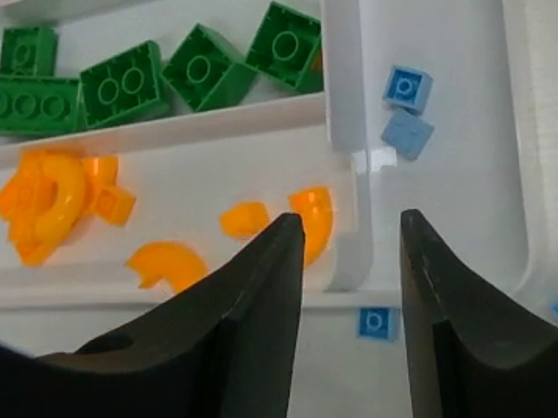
Operator: Image-space vertical direction of the tiny pale blue brick located at [377, 320] relative to the small blue brick located at [406, 131]: up or down?
Robot: down
Operator: Is the small blue brick located at [406, 131] right or left of the gripper's fingertips from this viewpoint?
Robot: right
Operator: Without touching the camera, which way should the tiny pale blue brick located at [377, 320] be moved sideways so that it's centred horizontally in the frame?
Robot: left
Operator: Would a 40 millimetres forward shift leave the gripper's fingertips beyond the tiny pale blue brick located at [377, 320]? Answer yes or no.
Robot: yes
Operator: Would the gripper's fingertips stop short of the small blue brick located at [406, 131] on a forward move of 190 millimetres? Answer yes or no.
Robot: no
